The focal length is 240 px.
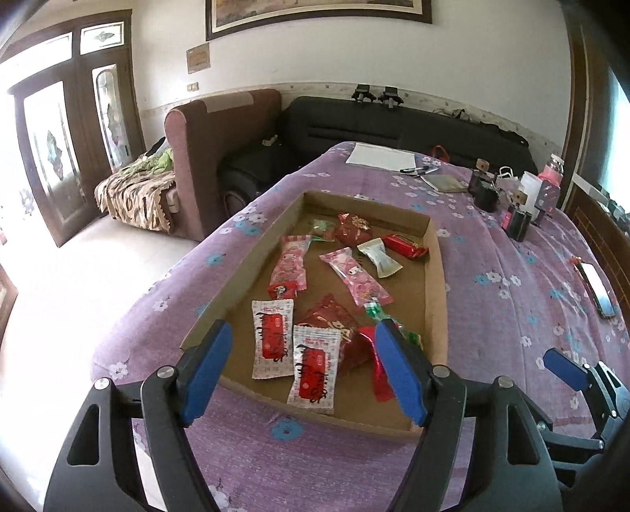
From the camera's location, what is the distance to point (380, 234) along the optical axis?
0.346 meters

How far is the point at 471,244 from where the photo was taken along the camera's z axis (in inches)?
13.09

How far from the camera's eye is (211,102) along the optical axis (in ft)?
3.577

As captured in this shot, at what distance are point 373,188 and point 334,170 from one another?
0.111 metres

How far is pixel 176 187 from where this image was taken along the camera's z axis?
129.9 cm

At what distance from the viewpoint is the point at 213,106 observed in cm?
109.8

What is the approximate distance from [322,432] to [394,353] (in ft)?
0.396

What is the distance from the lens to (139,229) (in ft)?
5.642

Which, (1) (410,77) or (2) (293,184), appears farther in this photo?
(1) (410,77)

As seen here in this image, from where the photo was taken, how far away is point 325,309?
0.227 meters

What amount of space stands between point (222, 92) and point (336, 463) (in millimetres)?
2512

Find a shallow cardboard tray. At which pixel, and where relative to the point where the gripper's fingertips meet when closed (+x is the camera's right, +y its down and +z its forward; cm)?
[435,284], offset (14.8, -0.6, 11.2)

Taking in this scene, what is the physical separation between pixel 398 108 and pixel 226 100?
43.30 inches

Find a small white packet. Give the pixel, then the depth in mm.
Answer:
[380,256], 282 mm

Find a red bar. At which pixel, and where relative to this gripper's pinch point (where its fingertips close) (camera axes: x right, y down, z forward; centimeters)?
[405, 244], offset (13.6, -5.3, 17.3)

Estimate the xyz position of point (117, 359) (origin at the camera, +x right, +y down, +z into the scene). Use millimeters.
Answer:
(-191, 104, 179)

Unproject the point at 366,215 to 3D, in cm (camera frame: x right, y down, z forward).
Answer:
(9.7, -6.6, 35.9)

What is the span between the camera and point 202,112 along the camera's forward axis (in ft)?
3.412

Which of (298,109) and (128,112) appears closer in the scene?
(298,109)

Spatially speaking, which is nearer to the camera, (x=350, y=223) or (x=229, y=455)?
(x=229, y=455)
